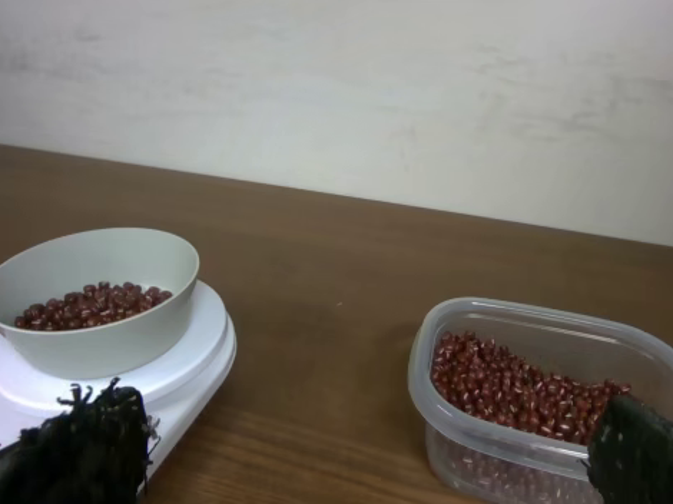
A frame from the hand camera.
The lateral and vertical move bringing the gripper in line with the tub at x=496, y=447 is 2 inches right and 4 inches down.
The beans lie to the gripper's left.
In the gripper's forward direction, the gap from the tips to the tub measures 4 inches.
